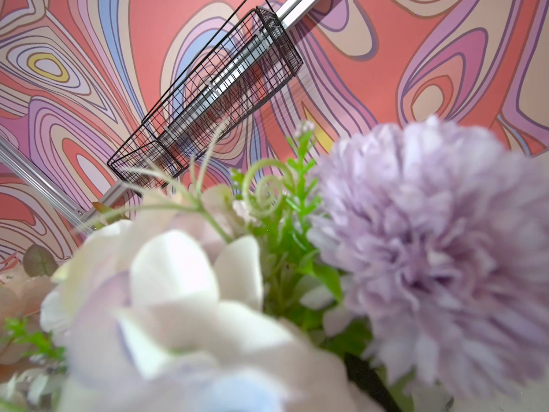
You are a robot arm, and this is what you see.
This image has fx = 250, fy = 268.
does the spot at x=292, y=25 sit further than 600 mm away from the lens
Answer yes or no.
No.
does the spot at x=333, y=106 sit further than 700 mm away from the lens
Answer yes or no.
No.
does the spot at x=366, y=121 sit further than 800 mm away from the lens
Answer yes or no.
No.
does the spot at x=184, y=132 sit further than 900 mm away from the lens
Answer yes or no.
No.
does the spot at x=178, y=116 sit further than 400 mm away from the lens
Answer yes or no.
Yes.
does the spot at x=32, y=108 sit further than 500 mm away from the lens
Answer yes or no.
Yes.
